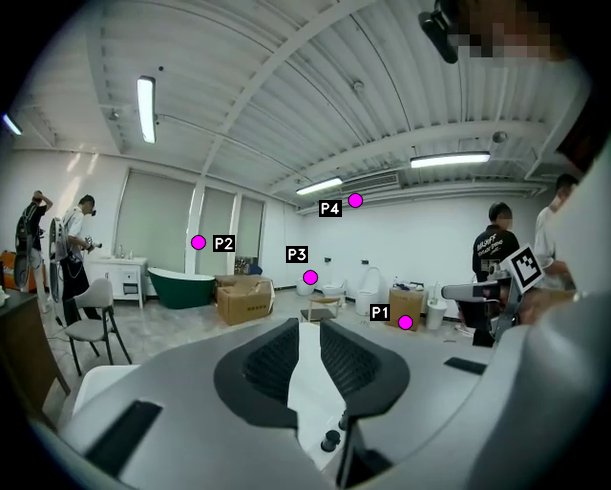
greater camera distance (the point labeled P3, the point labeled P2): the point labeled P3
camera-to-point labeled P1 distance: 2.12 m
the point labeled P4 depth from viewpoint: 3.40 m
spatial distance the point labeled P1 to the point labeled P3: 2.75 m
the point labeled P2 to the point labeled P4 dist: 3.92 m
